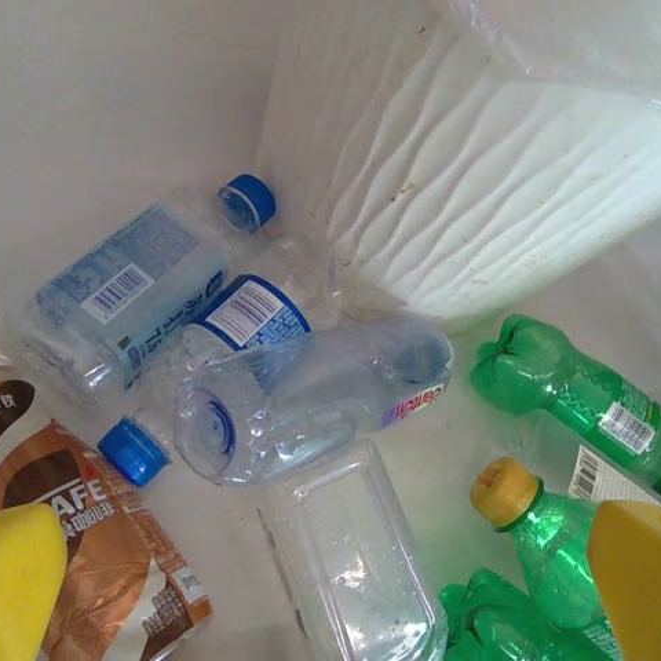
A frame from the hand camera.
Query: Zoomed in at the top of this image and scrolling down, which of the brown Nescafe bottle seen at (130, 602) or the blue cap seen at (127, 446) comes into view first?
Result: The blue cap
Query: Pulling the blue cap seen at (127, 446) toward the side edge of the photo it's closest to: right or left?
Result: Left
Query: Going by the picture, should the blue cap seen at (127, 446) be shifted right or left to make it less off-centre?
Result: Right
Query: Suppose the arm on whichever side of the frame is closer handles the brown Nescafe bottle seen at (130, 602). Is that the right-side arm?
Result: No
